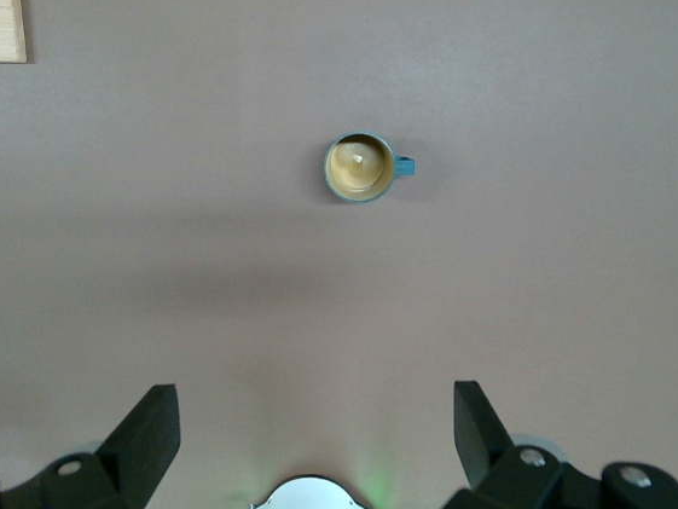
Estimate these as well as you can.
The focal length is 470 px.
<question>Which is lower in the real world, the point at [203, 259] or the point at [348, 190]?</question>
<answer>The point at [203, 259]</answer>
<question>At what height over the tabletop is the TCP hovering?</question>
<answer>Approx. 48.1 centimeters</answer>
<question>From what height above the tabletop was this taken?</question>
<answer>Approx. 63.0 centimeters</answer>
